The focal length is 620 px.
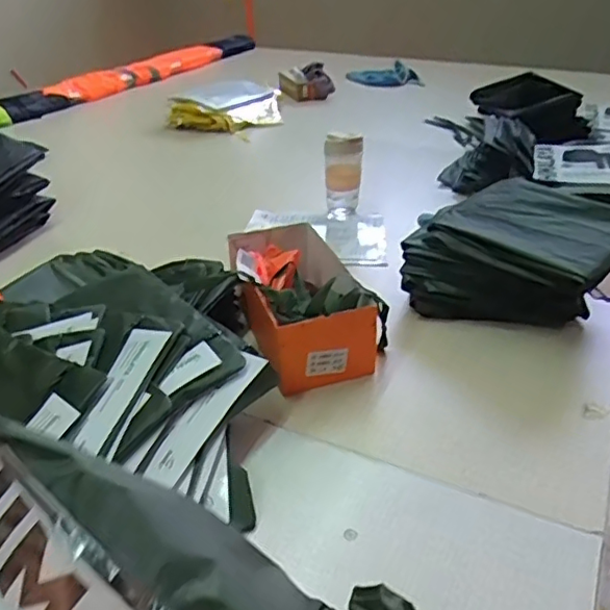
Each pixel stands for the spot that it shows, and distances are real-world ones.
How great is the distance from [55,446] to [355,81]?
2.144 m

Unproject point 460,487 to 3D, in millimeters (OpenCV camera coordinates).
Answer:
(188, 220, 747)

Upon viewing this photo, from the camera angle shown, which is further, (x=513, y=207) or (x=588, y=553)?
(x=513, y=207)

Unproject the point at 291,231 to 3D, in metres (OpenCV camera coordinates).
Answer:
(-0.022, -0.125, 1.052)

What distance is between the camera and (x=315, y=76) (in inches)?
84.64

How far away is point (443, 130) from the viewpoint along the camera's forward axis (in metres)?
1.968

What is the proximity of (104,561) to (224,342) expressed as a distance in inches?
21.00

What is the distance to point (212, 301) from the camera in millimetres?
963

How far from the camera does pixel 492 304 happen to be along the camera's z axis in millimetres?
1018

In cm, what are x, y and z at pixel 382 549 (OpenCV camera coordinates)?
(8.2, 25.7, 65.2)

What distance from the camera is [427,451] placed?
0.793 m

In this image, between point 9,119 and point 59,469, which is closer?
point 59,469

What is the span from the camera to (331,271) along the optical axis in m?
0.997

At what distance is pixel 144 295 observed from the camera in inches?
35.80

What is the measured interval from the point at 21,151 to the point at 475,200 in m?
0.955

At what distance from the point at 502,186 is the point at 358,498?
2.195 feet

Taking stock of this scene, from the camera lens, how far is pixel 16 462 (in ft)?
0.986

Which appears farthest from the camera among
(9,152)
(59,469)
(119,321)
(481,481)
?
(9,152)

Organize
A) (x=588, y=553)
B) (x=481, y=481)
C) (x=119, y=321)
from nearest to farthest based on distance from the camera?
1. (x=588, y=553)
2. (x=481, y=481)
3. (x=119, y=321)

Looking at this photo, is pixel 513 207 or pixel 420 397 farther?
pixel 513 207

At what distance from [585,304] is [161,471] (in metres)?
0.772

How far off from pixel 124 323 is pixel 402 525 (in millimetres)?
443

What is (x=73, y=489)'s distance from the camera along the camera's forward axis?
0.293 metres
